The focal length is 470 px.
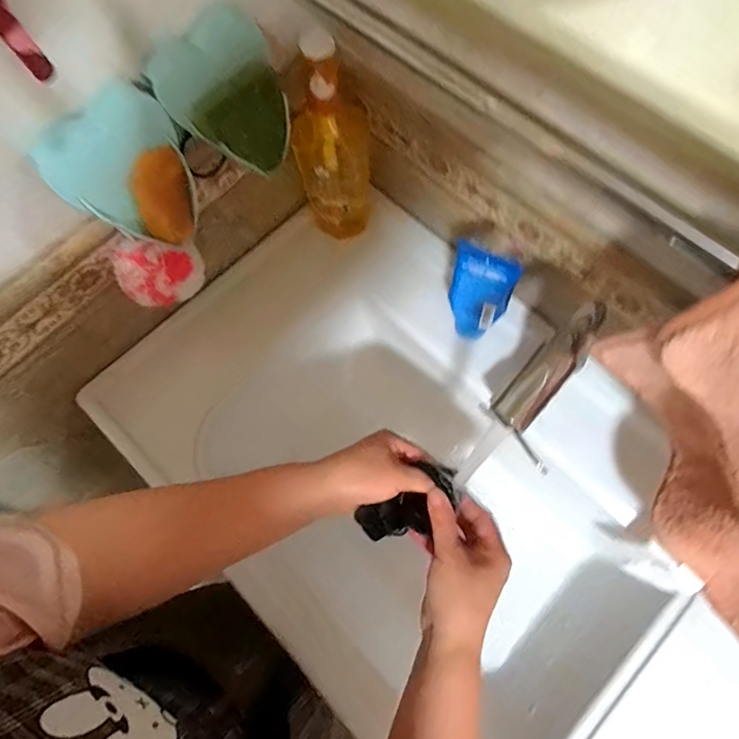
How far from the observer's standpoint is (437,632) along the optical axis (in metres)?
0.352

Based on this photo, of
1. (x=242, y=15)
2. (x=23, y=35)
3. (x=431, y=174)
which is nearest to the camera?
(x=23, y=35)

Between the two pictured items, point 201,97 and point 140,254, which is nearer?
point 201,97

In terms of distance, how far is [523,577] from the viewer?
2.216ft

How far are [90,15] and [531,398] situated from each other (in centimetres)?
41.0

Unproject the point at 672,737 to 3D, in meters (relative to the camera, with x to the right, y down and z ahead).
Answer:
(0.309, 0.375, 0.475)

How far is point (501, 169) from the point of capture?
44.1cm

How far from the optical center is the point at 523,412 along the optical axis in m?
0.313

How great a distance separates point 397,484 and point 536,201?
294 mm

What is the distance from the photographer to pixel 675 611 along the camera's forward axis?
490mm

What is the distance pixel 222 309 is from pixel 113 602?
39.6 centimetres

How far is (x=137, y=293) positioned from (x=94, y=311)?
0.286 feet

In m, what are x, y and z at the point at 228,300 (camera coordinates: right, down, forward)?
(-0.192, -0.095, 0.638)

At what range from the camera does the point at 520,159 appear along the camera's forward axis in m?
0.419

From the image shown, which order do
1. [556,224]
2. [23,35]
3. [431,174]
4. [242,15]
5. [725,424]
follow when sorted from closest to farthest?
[23,35] < [725,424] < [242,15] < [556,224] < [431,174]

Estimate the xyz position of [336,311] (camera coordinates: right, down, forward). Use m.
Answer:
(-0.048, -0.084, 0.669)

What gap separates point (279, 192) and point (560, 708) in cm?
67.7

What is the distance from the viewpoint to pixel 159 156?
1.280 ft

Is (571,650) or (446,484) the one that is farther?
(571,650)

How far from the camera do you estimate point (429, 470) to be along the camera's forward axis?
16.44 inches

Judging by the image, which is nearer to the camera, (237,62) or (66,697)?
(66,697)

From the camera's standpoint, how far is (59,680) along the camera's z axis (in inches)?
9.59

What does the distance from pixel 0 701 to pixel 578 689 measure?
51.6cm
